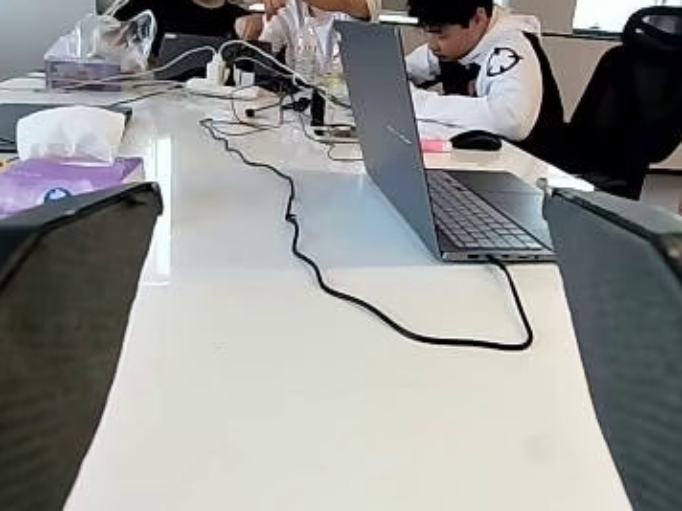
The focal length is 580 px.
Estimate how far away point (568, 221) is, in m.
0.09
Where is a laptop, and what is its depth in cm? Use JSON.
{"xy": [470, 215], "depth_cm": 69.7}
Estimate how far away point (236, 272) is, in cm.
50.6
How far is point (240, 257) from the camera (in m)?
0.54
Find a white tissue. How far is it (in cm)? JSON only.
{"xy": [73, 133], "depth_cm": 59.2}
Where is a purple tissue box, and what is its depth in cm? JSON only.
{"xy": [35, 182], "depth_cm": 54.6}
